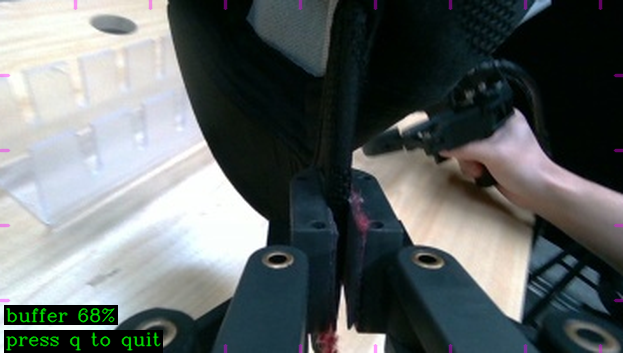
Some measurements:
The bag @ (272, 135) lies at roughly 5.2 inches from the camera.
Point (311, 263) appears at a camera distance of 3.2 inches.
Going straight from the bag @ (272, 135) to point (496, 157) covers 10.9 inches.
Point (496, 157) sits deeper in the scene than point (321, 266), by 10.4 inches.
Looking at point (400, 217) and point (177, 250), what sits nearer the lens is point (177, 250).
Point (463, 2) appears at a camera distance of 2.9 inches.
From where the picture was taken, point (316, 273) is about 3.2 inches away.
